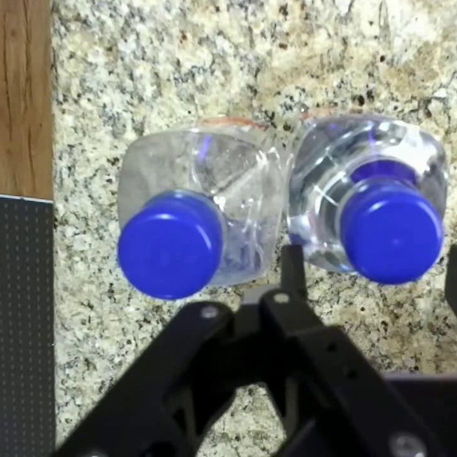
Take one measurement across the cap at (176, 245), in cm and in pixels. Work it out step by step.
Real size: about 2.9 cm
Edge pixels: (118, 245), (221, 245)
Size in the image = 221 - 118 = 103 px
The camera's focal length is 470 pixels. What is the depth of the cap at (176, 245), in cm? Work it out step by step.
Depth = focal length * real size / size in the image = 470 * 2.9 / 103 = 13.2 cm
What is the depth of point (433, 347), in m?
0.352
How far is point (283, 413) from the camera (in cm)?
10.8
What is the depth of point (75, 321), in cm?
34.0
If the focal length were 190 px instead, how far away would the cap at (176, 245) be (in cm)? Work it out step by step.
Depth = focal length * real size / size in the image = 190 * 2.9 / 103 = 5.3 cm
